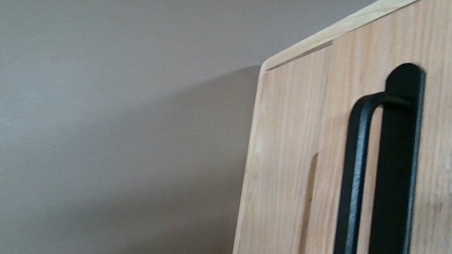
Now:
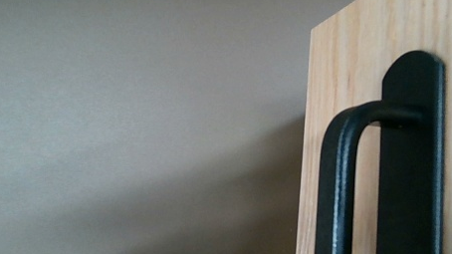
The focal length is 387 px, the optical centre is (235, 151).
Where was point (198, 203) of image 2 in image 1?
[100, 149]
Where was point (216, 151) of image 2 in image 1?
[121, 104]
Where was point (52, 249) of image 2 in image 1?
out of view
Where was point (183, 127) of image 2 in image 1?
[91, 79]
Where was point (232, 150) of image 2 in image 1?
[137, 105]
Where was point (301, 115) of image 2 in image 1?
[206, 79]
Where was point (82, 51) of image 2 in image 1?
out of view
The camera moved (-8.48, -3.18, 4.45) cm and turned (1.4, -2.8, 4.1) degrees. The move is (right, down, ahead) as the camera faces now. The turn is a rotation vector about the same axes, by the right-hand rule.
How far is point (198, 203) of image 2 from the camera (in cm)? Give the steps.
Match in image 1: (100, 149)
Lens distortion: small
With the camera's turn undone = (100, 149) rotated by (-1.4, 2.8, -4.1) degrees = (121, 167)
Parallax in x = 121 - 198 = -77 px
Pixels from centre = 121 - 235 = -114 px
Depth = (focal length × move right - pixels from centre × move ahead) / parallax = (387 × (-8.48) - (-114) × 4.45) / (-77) = (-3281.76 - (-507.3)) / (-77) = -2774.46 / (-77) = 36.0 cm
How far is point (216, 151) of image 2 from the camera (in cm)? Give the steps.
Match in image 1: (121, 104)
Lens distortion: small
With the camera's turn undone = (121, 104) rotated by (-1.4, 2.8, -4.1) degrees = (139, 122)
Parallax in x = 139 - 216 = -77 px
Pixels from centre = 139 - 235 = -96 px
Depth = (focal length × move right - pixels from centre × move ahead) / parallax = (387 × (-8.48) - (-96) × 4.45) / (-77) = (-3281.76 - (-427.2)) / (-77) = -2854.56 / (-77) = 37.1 cm
